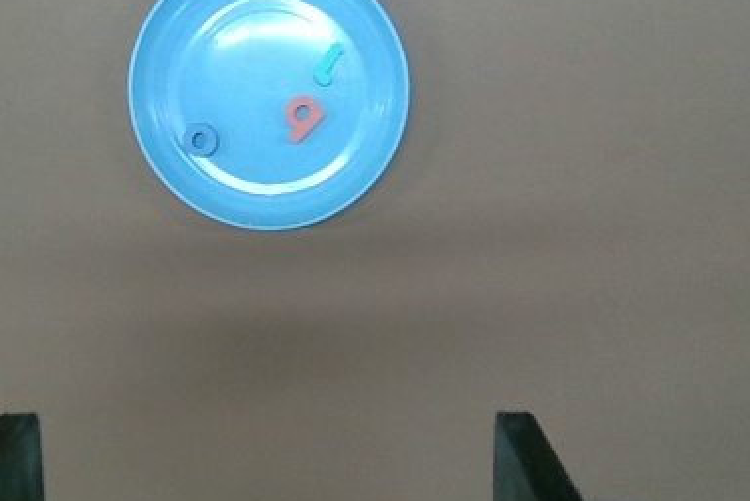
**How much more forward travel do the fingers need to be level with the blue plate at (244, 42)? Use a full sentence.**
Projected onto the approach axis, the distance from the fingertips to the blue plate at (244, 42) comes to 40.0cm.

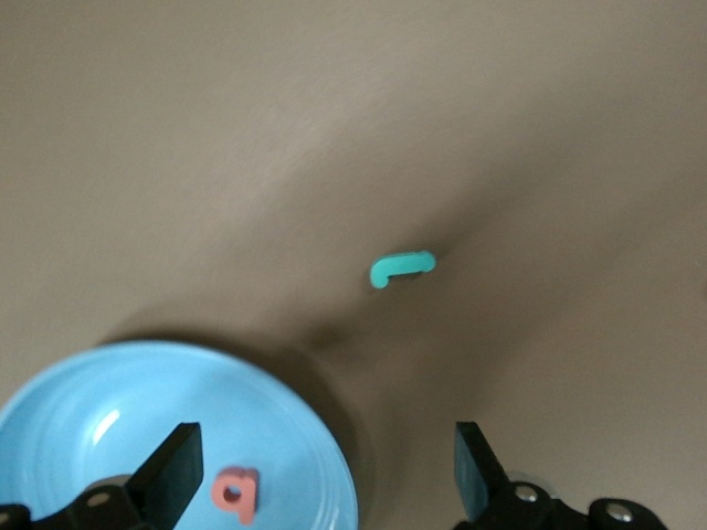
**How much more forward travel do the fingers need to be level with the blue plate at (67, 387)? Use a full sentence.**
Projected onto the approach axis, the distance from the fingertips to the blue plate at (67, 387) comes to 5.2cm.

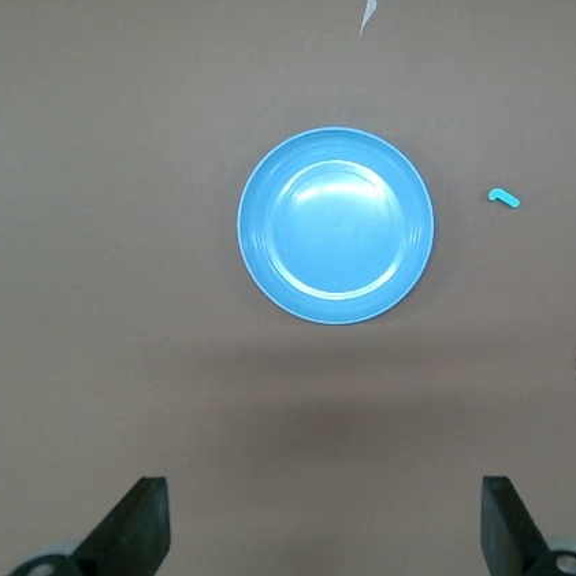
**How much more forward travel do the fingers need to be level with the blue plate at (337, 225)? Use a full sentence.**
Projected onto the approach axis, the distance from the fingertips to the blue plate at (337, 225) comes to 39.5cm.

